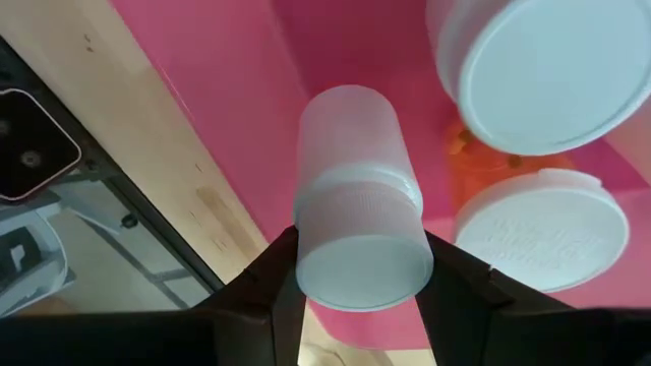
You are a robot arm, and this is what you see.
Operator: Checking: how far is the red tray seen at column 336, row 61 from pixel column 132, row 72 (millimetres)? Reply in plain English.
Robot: The estimated distance from pixel column 132, row 72 to the red tray seen at column 336, row 61 is 100 mm.
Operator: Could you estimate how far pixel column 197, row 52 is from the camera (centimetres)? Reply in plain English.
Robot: The range from the camera to pixel column 197, row 52 is 8.5 cm.
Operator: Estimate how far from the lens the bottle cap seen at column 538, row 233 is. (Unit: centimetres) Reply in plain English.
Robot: Measured from the camera, the bottle cap seen at column 538, row 233 is 9.1 cm away.
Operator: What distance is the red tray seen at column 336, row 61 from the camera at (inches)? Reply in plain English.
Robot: The red tray seen at column 336, row 61 appears at a camera distance of 5.4 in.
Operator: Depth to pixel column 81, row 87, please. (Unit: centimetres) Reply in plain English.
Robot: Pixel column 81, row 87 lies at roughly 16.8 cm from the camera.
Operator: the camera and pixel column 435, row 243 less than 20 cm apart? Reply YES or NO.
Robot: YES
